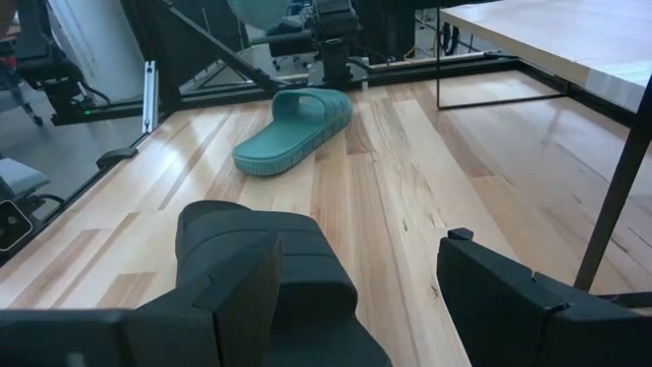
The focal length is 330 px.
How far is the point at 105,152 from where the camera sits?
57.2cm

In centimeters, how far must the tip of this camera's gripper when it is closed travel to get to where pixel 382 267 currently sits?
17.9

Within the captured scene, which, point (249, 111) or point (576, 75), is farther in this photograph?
point (249, 111)

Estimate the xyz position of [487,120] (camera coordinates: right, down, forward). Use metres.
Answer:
(0.240, -0.097, 0.492)

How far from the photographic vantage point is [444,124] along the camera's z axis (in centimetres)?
49.7

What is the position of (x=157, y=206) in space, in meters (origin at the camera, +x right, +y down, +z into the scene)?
(-0.206, 0.026, 0.402)

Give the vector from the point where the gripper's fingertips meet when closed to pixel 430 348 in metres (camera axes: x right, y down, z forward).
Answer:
(0.057, 0.087, 0.105)

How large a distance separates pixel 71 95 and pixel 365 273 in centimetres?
79.3

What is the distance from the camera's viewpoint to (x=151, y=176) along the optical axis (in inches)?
18.52

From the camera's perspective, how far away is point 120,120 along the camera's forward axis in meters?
0.717

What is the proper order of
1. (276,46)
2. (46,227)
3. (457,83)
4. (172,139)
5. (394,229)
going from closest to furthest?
1. (394,229)
2. (46,227)
3. (172,139)
4. (457,83)
5. (276,46)

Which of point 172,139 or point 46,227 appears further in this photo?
point 172,139

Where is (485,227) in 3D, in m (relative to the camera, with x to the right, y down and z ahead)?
(0.146, 0.039, 0.302)

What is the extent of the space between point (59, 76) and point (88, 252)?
1.860ft

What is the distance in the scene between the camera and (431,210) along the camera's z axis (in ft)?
1.090

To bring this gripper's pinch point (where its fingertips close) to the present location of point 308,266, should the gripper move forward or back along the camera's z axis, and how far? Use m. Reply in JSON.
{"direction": "forward", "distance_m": 0.064}

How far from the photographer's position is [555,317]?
0.185ft

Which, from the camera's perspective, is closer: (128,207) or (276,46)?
(128,207)

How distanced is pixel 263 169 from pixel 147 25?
17.40 inches

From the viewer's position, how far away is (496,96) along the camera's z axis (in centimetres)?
56.9

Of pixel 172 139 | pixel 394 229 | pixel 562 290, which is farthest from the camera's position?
pixel 172 139

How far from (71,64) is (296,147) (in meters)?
0.619

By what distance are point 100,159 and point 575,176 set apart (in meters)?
0.659

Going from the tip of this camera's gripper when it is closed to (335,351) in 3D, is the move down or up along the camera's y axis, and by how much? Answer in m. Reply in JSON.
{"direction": "down", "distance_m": 0.059}

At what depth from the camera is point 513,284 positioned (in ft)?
0.222

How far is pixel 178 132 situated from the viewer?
61.1cm

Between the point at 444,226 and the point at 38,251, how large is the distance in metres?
0.425
